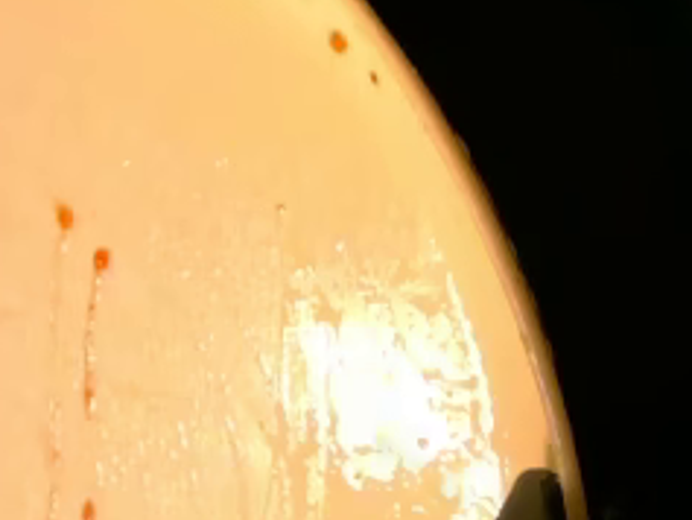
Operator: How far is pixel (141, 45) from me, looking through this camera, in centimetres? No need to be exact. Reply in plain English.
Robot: Pixel (141, 45) has a depth from the camera of 12 cm.
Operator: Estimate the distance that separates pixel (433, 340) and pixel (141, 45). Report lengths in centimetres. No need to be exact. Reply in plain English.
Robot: The vector from pixel (433, 340) to pixel (141, 45) has a length of 5 cm.
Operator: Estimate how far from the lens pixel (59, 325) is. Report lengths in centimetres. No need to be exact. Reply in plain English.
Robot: The distance between the lens and pixel (59, 325) is 13 cm.
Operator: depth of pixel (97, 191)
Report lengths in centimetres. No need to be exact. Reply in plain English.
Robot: Pixel (97, 191) is at a depth of 12 cm.
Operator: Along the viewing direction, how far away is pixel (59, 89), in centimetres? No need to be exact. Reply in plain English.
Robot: Seen from the camera, pixel (59, 89) lies at a depth of 12 cm.
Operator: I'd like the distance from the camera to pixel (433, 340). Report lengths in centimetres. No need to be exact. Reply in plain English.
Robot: Measured from the camera, pixel (433, 340) is 10 cm away.
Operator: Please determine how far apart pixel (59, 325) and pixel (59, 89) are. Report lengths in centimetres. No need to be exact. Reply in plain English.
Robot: Between pixel (59, 325) and pixel (59, 89), the distance is 3 cm.
